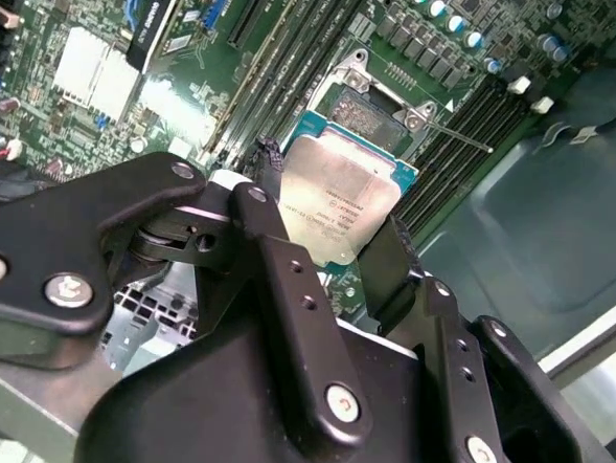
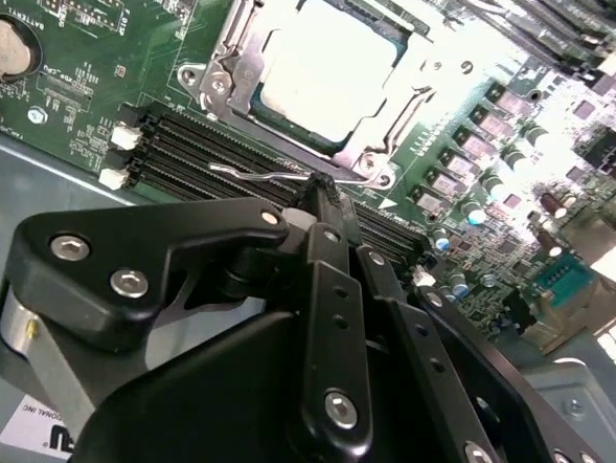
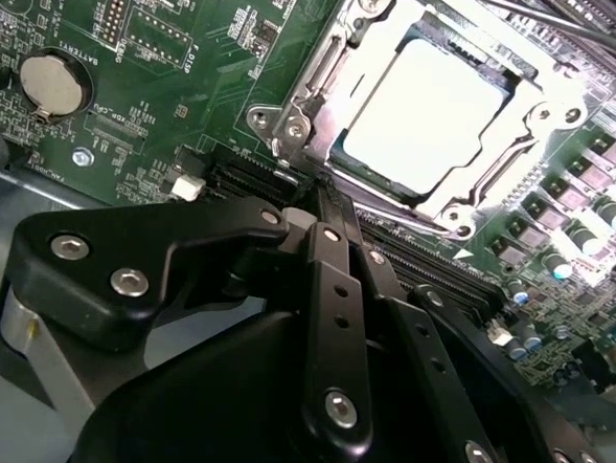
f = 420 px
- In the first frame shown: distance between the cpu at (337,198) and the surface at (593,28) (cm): 21.3
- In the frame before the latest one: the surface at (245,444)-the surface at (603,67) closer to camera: surface at (245,444)
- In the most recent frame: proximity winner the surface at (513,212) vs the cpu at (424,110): cpu at (424,110)
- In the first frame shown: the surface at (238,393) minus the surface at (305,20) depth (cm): -17.9
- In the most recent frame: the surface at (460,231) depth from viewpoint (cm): 17.6
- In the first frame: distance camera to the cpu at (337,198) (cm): 15.0
